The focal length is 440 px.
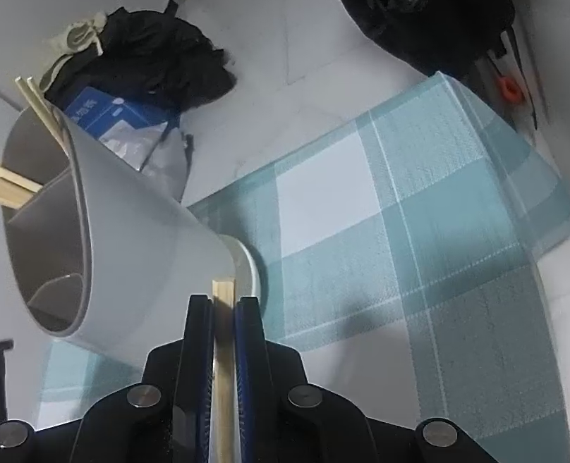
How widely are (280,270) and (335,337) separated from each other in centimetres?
6.7

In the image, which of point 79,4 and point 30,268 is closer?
point 30,268

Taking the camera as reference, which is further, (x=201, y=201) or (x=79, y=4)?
(x=79, y=4)

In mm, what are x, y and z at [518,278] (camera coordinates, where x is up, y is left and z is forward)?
(-24, -112, 185)

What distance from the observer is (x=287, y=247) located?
11.46 inches

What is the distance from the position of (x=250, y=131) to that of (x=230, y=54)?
0.52m

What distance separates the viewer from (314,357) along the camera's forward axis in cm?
23.7

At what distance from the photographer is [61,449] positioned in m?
0.07

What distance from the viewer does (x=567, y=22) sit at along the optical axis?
10.28 inches

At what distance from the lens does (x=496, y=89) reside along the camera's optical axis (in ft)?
2.36

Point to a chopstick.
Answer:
(225, 407)

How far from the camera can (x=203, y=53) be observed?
4.240ft

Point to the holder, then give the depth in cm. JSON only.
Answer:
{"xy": [130, 252], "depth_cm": 20.4}

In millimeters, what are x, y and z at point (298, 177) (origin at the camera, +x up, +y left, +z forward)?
(39, -10, 319)

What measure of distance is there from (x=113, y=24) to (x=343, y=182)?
1199mm

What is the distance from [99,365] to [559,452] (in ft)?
1.15

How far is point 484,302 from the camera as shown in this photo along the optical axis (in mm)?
191

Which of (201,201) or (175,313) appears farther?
(201,201)

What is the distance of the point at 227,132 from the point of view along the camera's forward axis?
1237 millimetres
